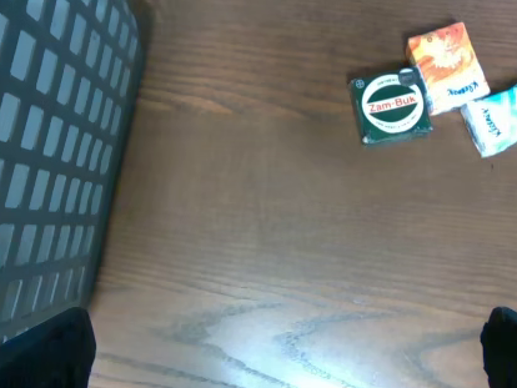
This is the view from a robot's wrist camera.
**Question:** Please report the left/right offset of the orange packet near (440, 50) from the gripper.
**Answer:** 14.3cm right.

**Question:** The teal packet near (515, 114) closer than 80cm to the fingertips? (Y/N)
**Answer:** Y.

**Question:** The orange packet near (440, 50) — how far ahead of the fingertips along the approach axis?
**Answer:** ~31.9cm.

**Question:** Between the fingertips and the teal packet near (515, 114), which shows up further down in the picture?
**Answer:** The fingertips.

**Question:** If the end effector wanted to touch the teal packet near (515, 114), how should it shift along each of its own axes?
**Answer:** 20.3cm right, 2.5cm down, 27.7cm forward.

